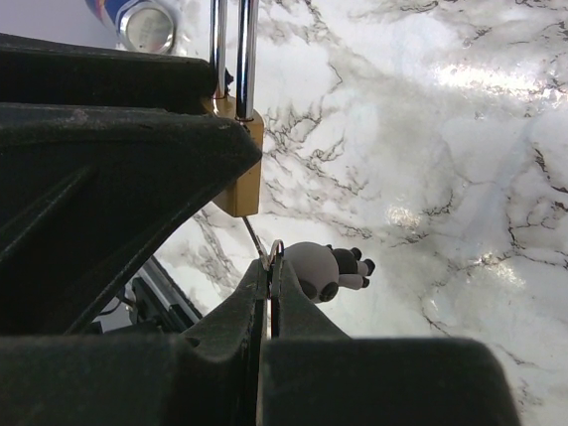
1. how far is the surface at (x=108, y=90) from the surface at (x=343, y=282) in real life
Measure in cm.
10.6
2. If you stretched a string from the surface at (x=171, y=132) straight to the surface at (x=362, y=290), how long would it be? Measure in cm.
18.3
3. How far does the surface at (x=343, y=282) lie from the point of view of this shot? Measure in cm.
15.6
4. Taking depth into account, what's the distance between the surface at (x=98, y=192) and the surface at (x=64, y=81)? Measure in cm.
3.2
5. How far does the camera sit from the surface at (x=64, y=81)? Measure in cm.
9.2
6. What's the distance from my viewpoint to the surface at (x=362, y=290)? Measure in cm.
23.7
7. please estimate depth for the surface at (x=294, y=219)
Measure in cm.
27.9
